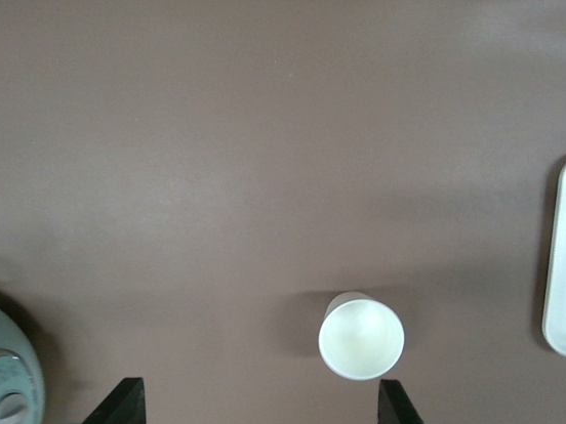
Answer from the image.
the cup forward separation from the jaw tips along the tool axis: 27.6 centimeters
end effector lateral offset to the cup: right 9.4 centimeters
